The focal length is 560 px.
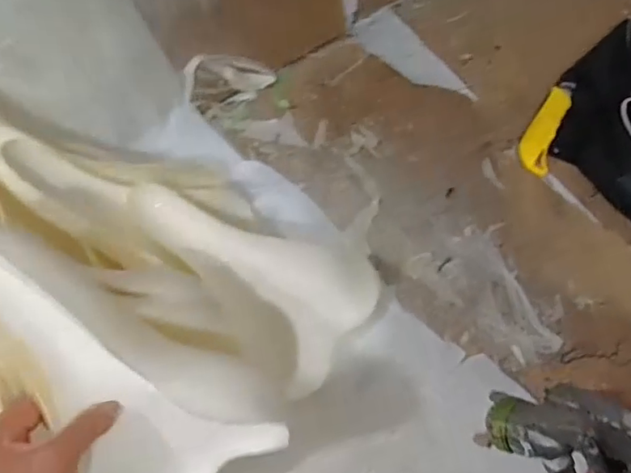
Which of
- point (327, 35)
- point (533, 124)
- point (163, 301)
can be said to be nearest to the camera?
point (163, 301)

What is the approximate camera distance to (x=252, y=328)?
57.1 cm

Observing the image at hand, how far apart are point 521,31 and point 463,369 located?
48.2cm

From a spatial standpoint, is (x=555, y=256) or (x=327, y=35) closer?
(x=555, y=256)

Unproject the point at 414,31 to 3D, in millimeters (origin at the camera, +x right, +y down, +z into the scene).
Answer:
(149, -299, 805)

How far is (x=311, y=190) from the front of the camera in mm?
706

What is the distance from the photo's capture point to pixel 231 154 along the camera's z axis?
0.743m

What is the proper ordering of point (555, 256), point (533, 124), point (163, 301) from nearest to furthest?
1. point (163, 301)
2. point (555, 256)
3. point (533, 124)

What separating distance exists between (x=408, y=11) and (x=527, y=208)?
1.181ft

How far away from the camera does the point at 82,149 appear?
672 mm

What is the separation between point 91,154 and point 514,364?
52.5cm

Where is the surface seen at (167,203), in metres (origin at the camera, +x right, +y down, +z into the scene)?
(-0.147, -0.034, 0.605)

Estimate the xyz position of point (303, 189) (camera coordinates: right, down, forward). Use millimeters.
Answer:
(-9, -59, 709)

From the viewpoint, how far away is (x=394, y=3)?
0.826 meters

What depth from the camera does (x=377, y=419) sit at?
575 millimetres

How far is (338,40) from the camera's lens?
0.789 meters

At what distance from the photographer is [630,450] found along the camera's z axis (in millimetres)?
234

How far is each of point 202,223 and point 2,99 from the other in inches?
9.29

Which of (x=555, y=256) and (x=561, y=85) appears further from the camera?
(x=561, y=85)

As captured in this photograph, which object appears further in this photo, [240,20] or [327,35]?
[327,35]

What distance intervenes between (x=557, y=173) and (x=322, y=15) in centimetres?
37.0

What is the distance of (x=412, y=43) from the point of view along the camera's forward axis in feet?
2.568

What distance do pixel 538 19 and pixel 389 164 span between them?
318mm
